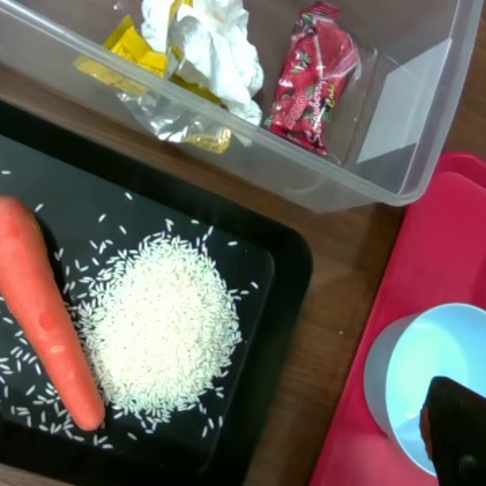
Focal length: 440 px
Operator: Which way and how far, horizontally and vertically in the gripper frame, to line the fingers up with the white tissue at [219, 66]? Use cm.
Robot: right by 0.3 / up by 5.1
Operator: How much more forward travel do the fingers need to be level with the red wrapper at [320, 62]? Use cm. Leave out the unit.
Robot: 27.5
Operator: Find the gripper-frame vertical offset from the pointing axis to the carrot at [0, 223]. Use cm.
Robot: down by 2.5
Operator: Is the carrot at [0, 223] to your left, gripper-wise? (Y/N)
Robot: Y
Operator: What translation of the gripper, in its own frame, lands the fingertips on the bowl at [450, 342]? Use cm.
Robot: right by 18.7 / down by 14.9 / forward by 20.6
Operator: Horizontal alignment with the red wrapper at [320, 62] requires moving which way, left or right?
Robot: right
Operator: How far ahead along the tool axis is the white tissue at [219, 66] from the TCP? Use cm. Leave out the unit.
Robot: 23.8
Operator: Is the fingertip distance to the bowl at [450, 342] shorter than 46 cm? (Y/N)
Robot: Y
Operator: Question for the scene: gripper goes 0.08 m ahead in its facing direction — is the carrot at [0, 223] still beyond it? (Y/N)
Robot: Y
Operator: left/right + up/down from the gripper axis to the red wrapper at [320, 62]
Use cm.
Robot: right by 7.7 / up by 5.1
